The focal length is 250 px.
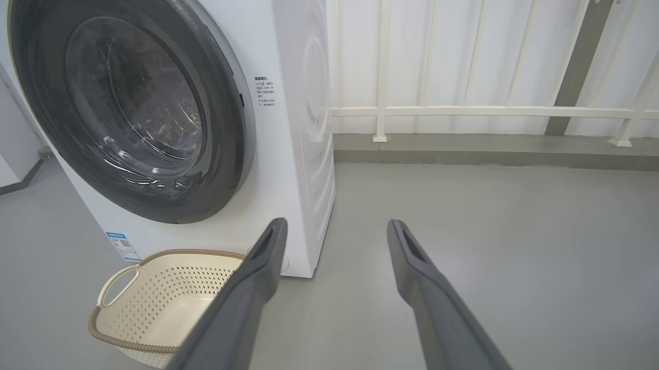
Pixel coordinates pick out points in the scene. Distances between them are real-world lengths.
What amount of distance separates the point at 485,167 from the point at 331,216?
2.618 ft

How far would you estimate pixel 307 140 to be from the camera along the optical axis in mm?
539

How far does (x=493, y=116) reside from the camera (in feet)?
4.064

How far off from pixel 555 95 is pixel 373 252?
3.654ft

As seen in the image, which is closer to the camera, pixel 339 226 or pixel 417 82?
pixel 339 226

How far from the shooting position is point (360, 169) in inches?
48.49

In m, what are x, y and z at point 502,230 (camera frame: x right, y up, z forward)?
(0.534, -0.145, 0.768)

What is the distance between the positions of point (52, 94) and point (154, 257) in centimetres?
38.1

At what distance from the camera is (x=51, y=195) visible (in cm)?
118.0

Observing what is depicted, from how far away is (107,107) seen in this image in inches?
20.67

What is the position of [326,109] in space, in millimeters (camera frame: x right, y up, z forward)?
(-5, 202, 693)

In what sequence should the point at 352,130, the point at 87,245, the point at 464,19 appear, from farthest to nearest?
the point at 352,130, the point at 464,19, the point at 87,245

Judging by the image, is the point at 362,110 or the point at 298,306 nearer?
the point at 298,306

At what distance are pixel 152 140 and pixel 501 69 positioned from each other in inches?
52.04

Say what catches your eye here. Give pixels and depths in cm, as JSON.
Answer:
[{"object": "white railing", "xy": [489, 110], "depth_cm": 112.6}, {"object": "basket", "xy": [154, 303], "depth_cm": 57.1}]

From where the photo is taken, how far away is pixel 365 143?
129.4cm

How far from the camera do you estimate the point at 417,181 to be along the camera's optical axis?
1.095 meters

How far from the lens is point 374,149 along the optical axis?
4.106 feet
